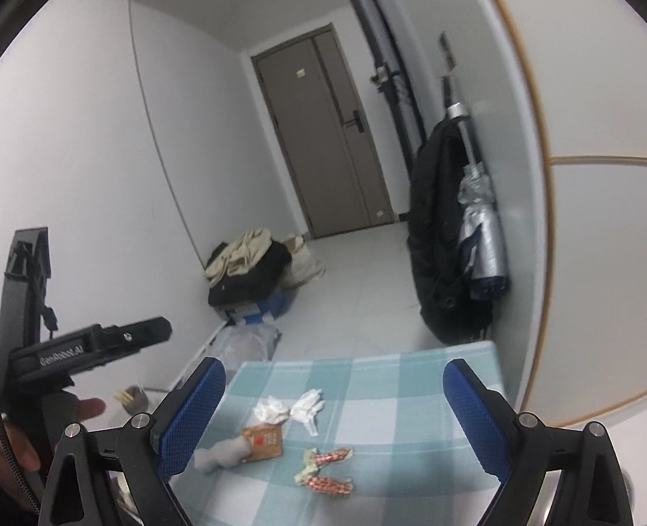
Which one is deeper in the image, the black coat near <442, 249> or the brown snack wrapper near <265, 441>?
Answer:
black coat
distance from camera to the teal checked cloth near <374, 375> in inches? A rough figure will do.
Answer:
14
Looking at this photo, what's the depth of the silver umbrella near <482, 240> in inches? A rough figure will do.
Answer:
15
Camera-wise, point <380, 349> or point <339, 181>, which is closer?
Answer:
point <380, 349>
